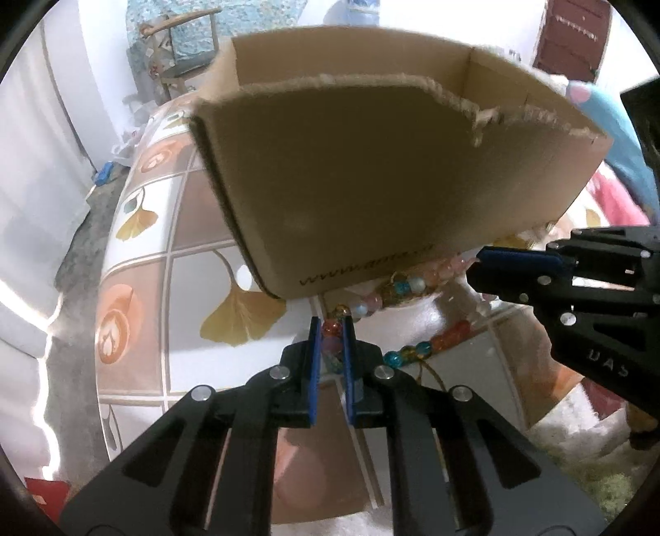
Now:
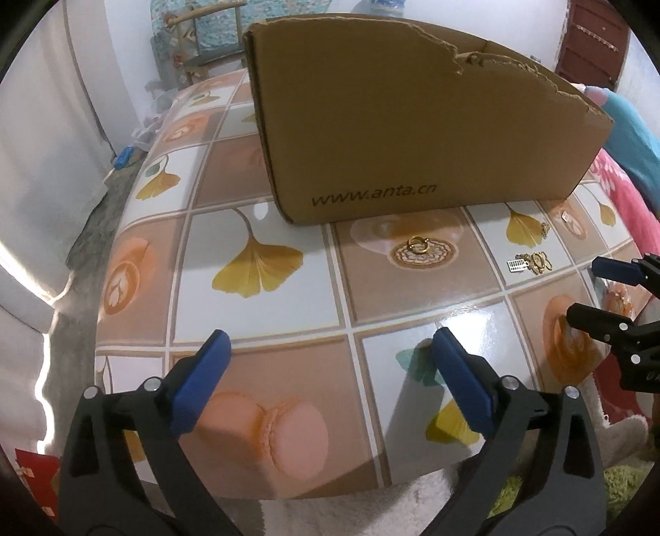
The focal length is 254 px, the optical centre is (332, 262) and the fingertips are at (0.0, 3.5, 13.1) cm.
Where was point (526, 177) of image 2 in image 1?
[523, 213]
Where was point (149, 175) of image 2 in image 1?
[127, 210]
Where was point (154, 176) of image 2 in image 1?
[131, 213]
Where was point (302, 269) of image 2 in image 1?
[286, 316]
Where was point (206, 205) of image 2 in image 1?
[185, 247]
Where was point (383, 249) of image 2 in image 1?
[365, 289]
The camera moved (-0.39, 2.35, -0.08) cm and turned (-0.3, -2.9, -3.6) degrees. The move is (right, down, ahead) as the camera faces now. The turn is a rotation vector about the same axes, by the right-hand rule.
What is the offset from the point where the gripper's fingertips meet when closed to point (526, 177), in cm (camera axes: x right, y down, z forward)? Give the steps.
In image 1: (523, 213)
Lens distortion: too large to triangulate
Depth by eye ≈ 14.5 cm
Right of the camera ≈ 15.0 cm
Down from the camera ≈ -6.5 cm
From the fingertips = (right, down, depth) - fingertips = (15.0, -6.5, 14.5) - (0.0, 3.5, 13.1) = (15.0, -10.0, 1.4) cm
Between the fingers? no
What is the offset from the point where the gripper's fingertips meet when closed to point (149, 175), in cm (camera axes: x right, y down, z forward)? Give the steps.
In image 1: (127, 210)
Lens distortion: too large to triangulate
Depth by eye ≈ 19.0 cm
Right of the camera ≈ -18.0 cm
Down from the camera ≈ -8.6 cm
From the fingertips = (right, down, depth) - fingertips = (-18.0, -8.6, 19.0) - (0.0, 3.5, 13.1) = (-18.0, -12.1, 5.9) cm
Between the fingers? no
